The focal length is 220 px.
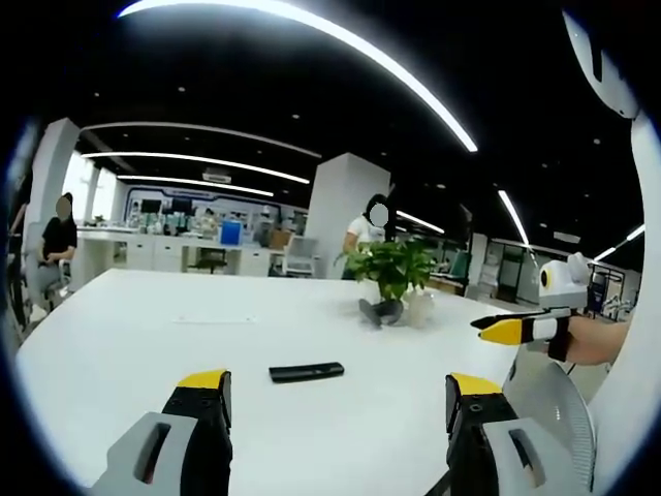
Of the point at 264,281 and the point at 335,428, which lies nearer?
the point at 335,428

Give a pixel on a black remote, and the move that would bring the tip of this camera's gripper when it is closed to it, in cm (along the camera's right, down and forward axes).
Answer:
[306, 371], offset (-6.4, 14.8, 25.3)

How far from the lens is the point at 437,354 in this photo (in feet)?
1.748

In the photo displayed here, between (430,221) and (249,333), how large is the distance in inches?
182.28

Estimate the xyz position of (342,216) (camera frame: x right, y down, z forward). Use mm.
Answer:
(19, -752, 3206)

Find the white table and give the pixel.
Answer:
[124,341]

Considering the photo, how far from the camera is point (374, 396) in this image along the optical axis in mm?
345

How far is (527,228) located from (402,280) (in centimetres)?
520.6

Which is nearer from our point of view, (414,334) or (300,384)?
(300,384)

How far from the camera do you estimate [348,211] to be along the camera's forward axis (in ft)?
10.648

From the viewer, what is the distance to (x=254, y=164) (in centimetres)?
419.6

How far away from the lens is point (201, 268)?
320.1cm

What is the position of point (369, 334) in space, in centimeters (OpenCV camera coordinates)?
(8.5, 20.4, 63.5)

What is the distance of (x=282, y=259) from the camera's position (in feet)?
9.802

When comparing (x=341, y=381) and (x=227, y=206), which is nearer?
(x=341, y=381)

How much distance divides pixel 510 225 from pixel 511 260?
960mm

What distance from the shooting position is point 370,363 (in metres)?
0.467

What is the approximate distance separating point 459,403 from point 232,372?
388 mm

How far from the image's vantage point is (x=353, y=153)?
10.519 ft
